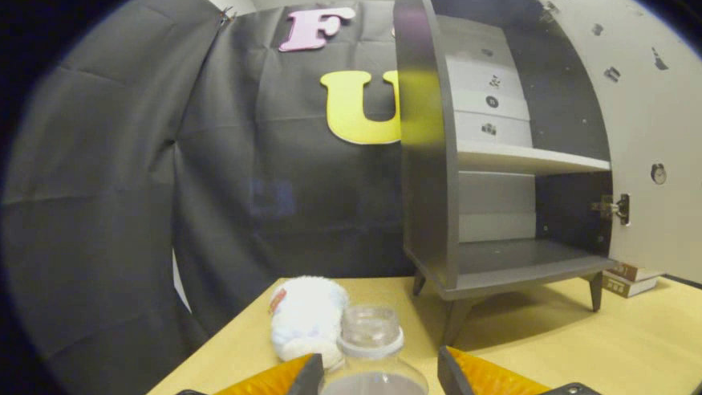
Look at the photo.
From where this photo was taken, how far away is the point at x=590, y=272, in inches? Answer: 10.8in
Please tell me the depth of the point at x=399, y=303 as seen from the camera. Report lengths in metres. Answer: 0.551m
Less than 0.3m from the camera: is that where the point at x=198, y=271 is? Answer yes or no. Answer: no
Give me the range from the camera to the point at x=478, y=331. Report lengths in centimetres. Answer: 36.4cm
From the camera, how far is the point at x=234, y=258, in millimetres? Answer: 746mm
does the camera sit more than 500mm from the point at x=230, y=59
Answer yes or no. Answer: yes
